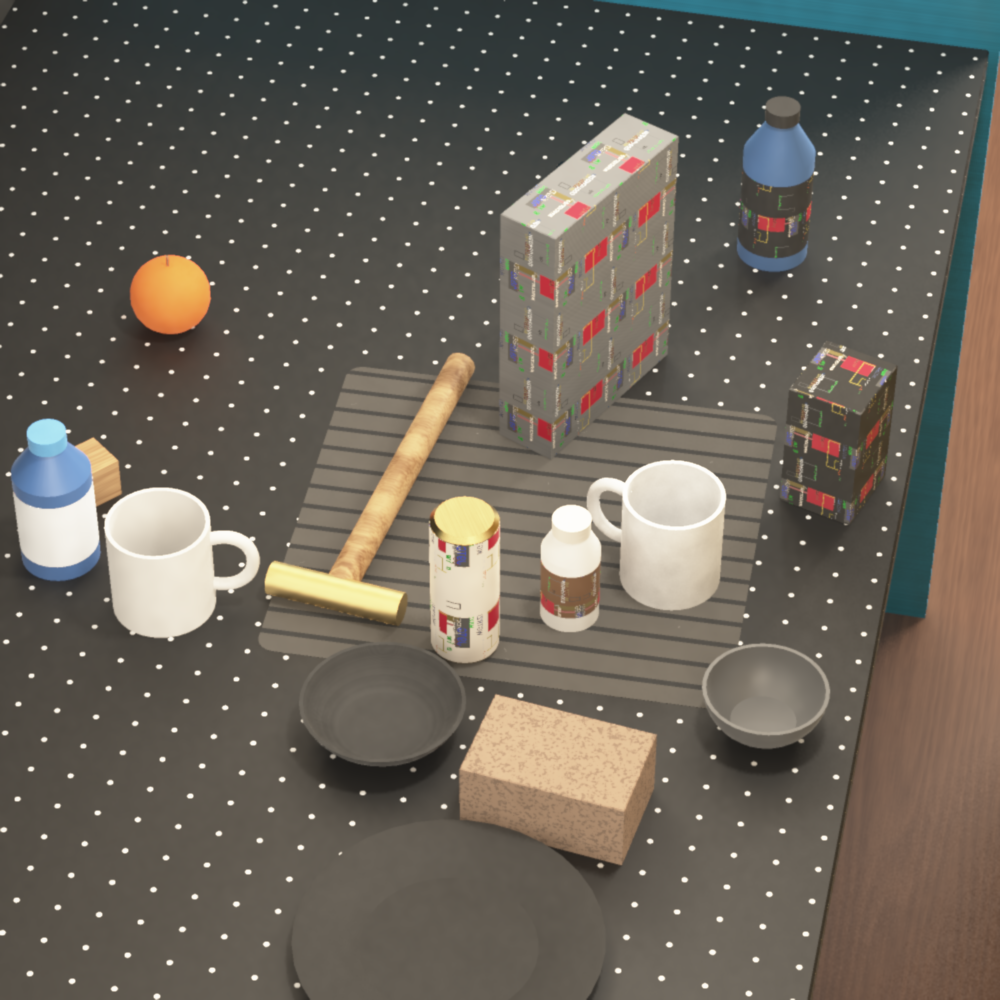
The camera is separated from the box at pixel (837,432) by 2.53 m.
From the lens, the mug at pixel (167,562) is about 2.44 m away.
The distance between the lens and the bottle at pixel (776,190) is 2.77 m.
